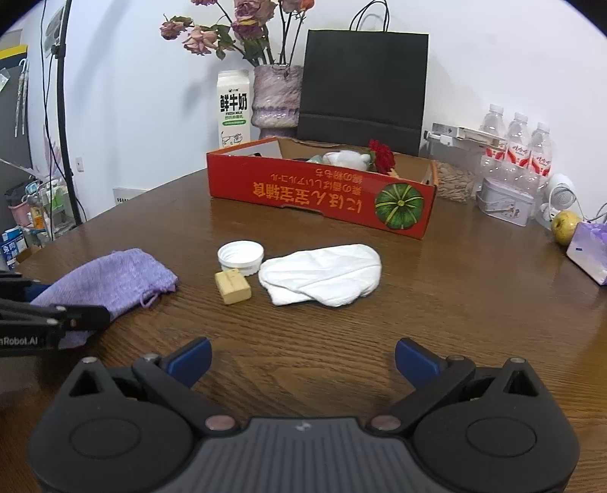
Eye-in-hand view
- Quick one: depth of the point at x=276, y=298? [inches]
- 8.1 in.
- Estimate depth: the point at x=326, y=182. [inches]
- 12.8 in.
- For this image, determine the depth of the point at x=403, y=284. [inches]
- 9.4 in.
